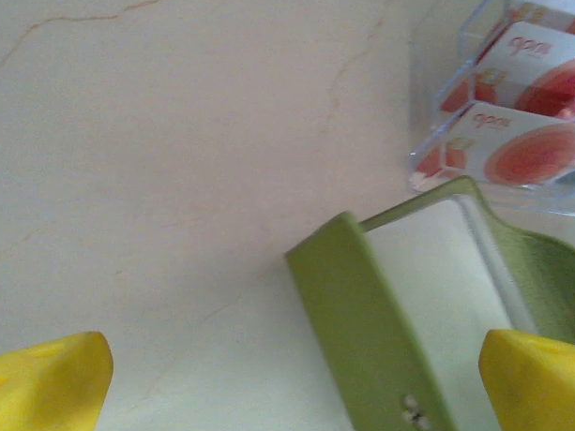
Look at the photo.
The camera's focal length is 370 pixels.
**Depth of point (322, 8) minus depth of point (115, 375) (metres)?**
0.053

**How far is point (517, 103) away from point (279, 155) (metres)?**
0.124

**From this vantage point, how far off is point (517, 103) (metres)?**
0.184

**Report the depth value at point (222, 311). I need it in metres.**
0.178

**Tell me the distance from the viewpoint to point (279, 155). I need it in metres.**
0.196

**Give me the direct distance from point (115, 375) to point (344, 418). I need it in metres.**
0.110

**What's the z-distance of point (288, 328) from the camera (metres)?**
0.183

